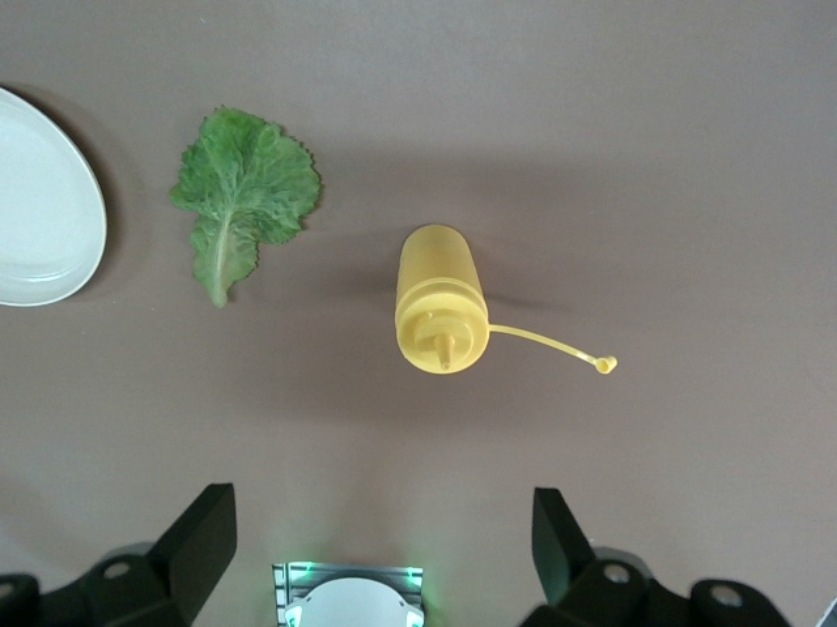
Which half of a mirrored copy of this photo contains the leaf, left or right?
A) left
B) right
Answer: B)
When the leaf is pulled away from the yellow squeeze bottle at 442,327, which side of the leaf goes last, left or right?
A) left
B) right
Answer: B)
If the items were listed from top to bottom as they appear in the image, would the leaf come after the yellow squeeze bottle at 442,327?
A) yes
B) no
Answer: B)
